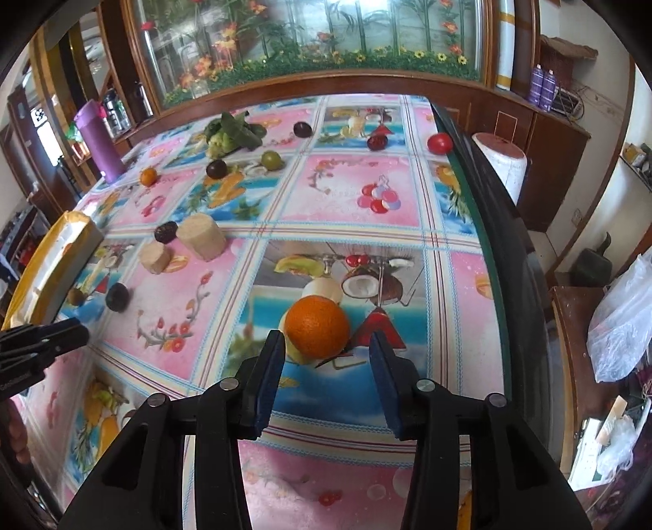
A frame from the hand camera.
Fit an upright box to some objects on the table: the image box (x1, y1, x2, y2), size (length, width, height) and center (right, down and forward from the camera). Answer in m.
- orange fruit: [284, 295, 350, 359], [0.029, 0.028, 0.034], [-0.003, 0.038, 0.130] m

